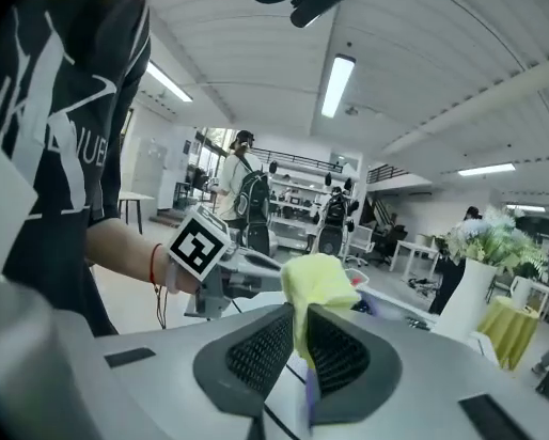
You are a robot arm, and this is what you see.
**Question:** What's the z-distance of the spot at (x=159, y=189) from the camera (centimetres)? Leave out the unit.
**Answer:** 381

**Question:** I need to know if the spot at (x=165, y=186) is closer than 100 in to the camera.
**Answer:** no

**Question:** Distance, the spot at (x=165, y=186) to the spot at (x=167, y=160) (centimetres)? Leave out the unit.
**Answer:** 68

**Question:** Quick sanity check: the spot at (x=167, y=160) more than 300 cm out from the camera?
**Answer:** yes

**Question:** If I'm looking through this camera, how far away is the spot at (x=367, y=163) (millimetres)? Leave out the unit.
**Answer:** 3277

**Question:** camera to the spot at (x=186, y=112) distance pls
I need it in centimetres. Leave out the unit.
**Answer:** 341

